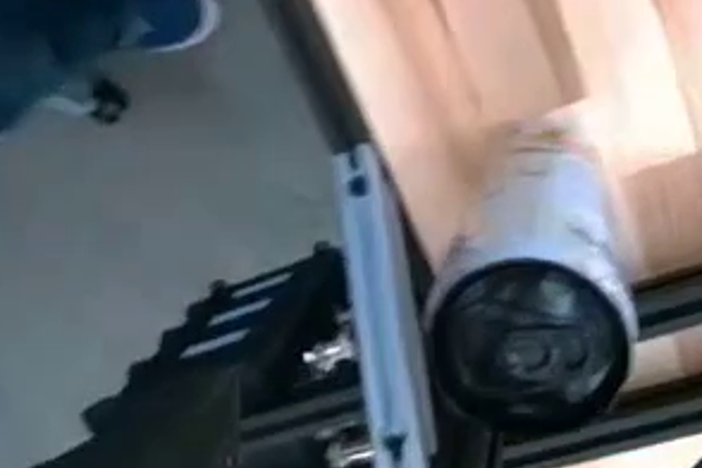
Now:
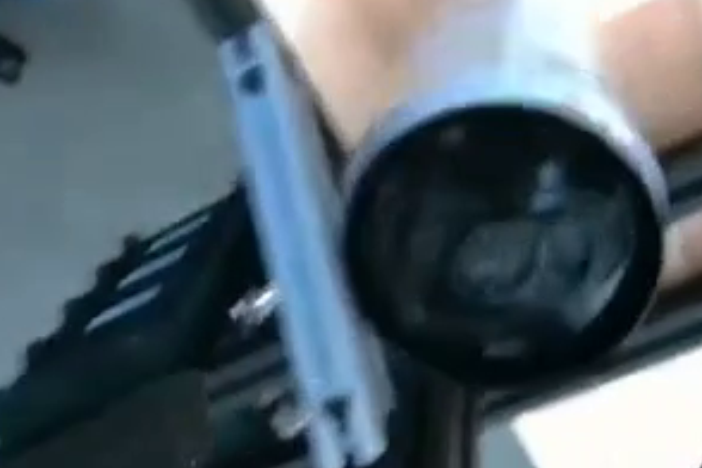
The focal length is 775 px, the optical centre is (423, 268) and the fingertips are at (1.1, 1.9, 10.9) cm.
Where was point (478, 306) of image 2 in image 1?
[510, 379]
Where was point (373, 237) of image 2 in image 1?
[448, 325]
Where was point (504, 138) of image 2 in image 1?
[539, 276]
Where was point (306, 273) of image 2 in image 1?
[383, 334]
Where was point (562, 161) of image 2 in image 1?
[573, 295]
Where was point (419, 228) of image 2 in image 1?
[479, 323]
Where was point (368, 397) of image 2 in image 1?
[419, 439]
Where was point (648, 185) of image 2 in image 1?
[624, 318]
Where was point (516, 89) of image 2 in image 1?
[549, 249]
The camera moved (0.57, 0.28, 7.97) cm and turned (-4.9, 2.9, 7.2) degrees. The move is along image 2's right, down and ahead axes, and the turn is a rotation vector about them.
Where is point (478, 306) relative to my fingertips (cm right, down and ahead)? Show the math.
Same point in image 1: (510, 379)
Lens distortion: small
Corrected for the turn = (510, 379) rotated by (4.9, -2.9, -7.2) degrees = (479, 303)
Shift in y = 303 - 306 = -3 px, too small to triangulate
Depth: about 13.6 cm
Right of the camera = (x - centre x) * depth / focal length = (478 - 423) * 13.6 / 775 = 1.0 cm
Down from the camera = (y - centre y) * depth / focal length = (306 - 268) * 13.6 / 775 = 0.7 cm
From the fingertips = (right, down, depth) - fingertips = (1.0, 0.7, 13.6) - (1.1, 1.9, 10.9) = (-0.1, -1.2, 2.7) cm
Would the fingertips close on that exact spot? no
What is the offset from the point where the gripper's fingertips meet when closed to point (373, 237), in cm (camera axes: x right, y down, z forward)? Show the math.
Same point in image 1: (448, 325)
Lens distortion: small
Corrected for the turn = (448, 325) rotated by (4.9, -2.9, -7.2) degrees = (412, 258)
Shift in x = 412 - 373 = 39 px
Pixels from centre = 412 - 423 = -11 px
Depth = (focal length * move right - pixels from centre * move ahead) / shift = (775 * 0.57 - (-11) * 7.97) / 39 = (441.75 - (-87.67)) / 39 = 529.42 / 39 = 13.6 cm
Right of the camera = (x - centre x) * depth / focal length = (373 - 423) * 13.6 / 775 = -0.9 cm
Down from the camera = (y - centre y) * depth / focal length = (237 - 268) * 13.6 / 775 = -0.5 cm
From the fingertips = (right, down, depth) - fingertips = (-0.9, -0.5, 13.6) - (1.1, 1.9, 10.9) = (-2.0, -2.4, 2.7) cm
Would the fingertips close on that exact spot? no
